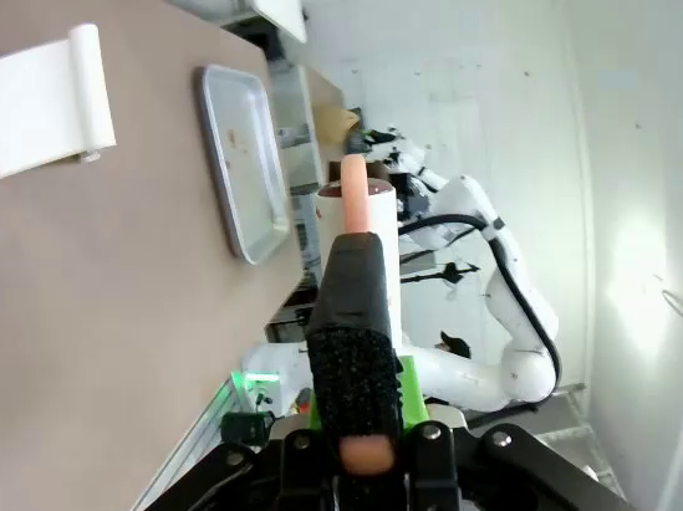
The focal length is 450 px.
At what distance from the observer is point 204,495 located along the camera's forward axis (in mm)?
88

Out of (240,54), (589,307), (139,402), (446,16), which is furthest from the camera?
(589,307)

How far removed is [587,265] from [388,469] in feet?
15.28

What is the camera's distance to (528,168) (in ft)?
12.93

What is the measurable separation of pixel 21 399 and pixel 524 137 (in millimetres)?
4277

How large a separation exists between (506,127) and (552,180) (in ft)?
2.22

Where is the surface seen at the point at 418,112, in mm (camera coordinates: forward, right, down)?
(3986, 709, -1329)

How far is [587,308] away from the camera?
417.1 centimetres

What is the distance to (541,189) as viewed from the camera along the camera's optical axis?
3.97 metres

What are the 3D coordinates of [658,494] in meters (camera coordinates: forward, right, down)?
(2.519, 2.471, 1.836)

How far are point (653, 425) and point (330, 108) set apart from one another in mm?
3262

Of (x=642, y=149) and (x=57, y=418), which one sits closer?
(x=57, y=418)

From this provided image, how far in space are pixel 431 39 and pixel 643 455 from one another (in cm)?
413.0

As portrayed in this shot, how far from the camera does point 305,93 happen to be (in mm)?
2012

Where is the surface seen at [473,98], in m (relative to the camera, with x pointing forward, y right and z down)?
(3.874, 1.212, -1.458)

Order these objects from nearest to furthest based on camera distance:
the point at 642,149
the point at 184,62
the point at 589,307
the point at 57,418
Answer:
the point at 57,418 → the point at 184,62 → the point at 642,149 → the point at 589,307

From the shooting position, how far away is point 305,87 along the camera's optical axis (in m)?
2.02

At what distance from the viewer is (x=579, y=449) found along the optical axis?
150.95 inches

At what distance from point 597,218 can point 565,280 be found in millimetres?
746

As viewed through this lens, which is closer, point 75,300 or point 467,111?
point 75,300

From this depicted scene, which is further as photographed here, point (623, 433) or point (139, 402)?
point (623, 433)

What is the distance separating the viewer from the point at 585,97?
3493mm

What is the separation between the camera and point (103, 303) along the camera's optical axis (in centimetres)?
42.0
